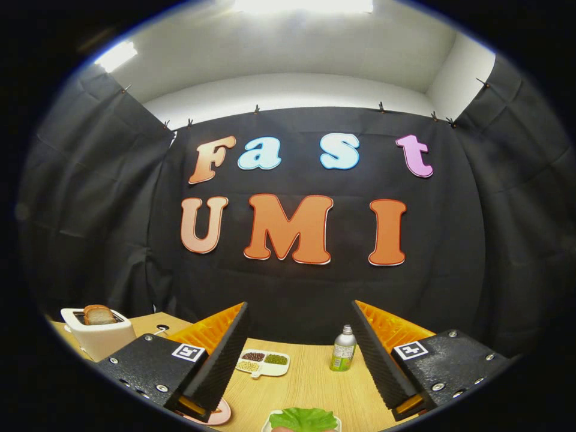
Query: Find the distance between the white divided dish at (263, 363) and the camera. Report lengths in centimeters. Format: JSON
Result: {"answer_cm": 42.7}
Query: Report the depth value at the green label at (343, 349). Report lengths in centimeters. Format: JSON
Result: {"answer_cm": 38.5}
Query: Find the real distance, not the image one, between the surface at (162, 323) and the green label at (343, 349). Report lengths in centimeters. Format: JSON
Result: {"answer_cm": 73.9}
Query: Quick one: the surface at (162, 227) nearer the lens than the surface at (162, 163)? Format: JSON
Result: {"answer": true}
